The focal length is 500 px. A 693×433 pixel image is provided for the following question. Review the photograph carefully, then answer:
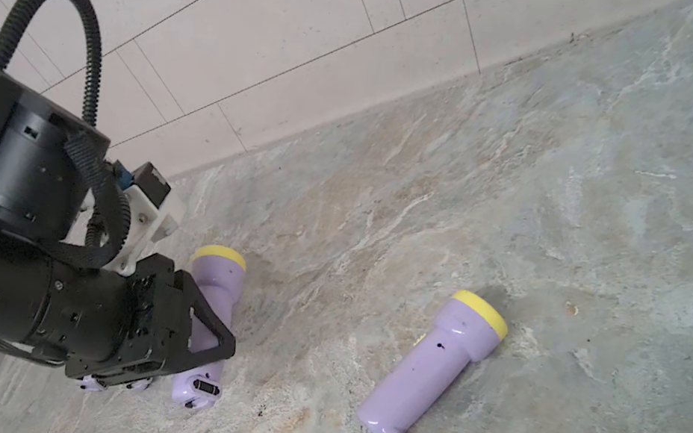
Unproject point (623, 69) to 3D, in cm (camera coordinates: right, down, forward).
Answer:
(24.3, -11.8, 54.8)

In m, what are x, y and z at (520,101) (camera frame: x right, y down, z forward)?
(0.166, -0.101, 0.576)

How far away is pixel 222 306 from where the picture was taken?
1.357 feet

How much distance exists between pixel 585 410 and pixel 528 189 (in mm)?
198

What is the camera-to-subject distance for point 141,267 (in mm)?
319

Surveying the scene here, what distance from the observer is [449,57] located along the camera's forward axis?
65.5 centimetres

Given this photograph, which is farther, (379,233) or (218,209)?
(218,209)

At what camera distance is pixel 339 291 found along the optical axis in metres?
0.503

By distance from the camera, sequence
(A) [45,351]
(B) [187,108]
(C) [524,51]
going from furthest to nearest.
(B) [187,108]
(C) [524,51]
(A) [45,351]

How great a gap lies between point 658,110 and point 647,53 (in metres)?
0.074

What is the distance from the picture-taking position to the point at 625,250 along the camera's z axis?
42.3 centimetres

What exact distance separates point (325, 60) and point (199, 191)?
0.235m

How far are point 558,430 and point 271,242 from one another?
34.8 centimetres

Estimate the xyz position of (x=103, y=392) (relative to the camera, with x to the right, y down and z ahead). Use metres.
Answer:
(-0.295, 0.198, 0.544)

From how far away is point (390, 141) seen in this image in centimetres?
62.0

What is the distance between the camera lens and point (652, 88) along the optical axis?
1.701 feet

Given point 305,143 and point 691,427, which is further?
point 305,143

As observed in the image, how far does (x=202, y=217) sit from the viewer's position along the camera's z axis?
667 mm

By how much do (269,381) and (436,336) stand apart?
0.557 ft

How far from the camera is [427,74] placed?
2.194 feet

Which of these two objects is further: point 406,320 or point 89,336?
point 406,320

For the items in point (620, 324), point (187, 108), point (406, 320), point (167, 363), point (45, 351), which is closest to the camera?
point (45, 351)

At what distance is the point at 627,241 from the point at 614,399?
122mm
